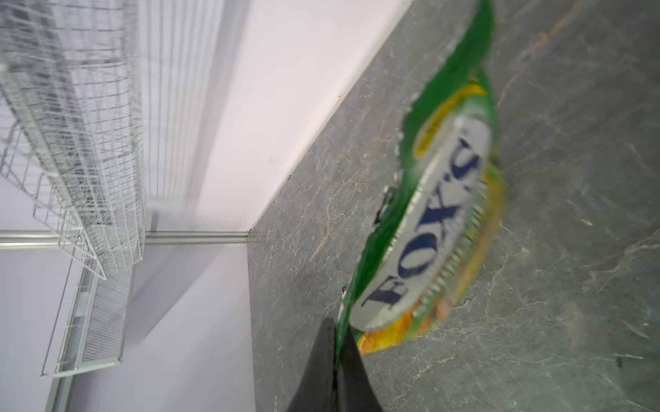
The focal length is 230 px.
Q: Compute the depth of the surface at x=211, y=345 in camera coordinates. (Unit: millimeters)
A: 646 millimeters.
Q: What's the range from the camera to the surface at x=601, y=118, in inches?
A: 5.8 inches.
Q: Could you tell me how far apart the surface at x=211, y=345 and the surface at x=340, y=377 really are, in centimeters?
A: 75.4 centimeters.
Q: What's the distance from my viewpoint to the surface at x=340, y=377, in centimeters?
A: 6.6 centimeters.
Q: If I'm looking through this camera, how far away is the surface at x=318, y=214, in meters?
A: 0.414 meters.
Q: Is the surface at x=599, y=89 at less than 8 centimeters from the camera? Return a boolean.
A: False
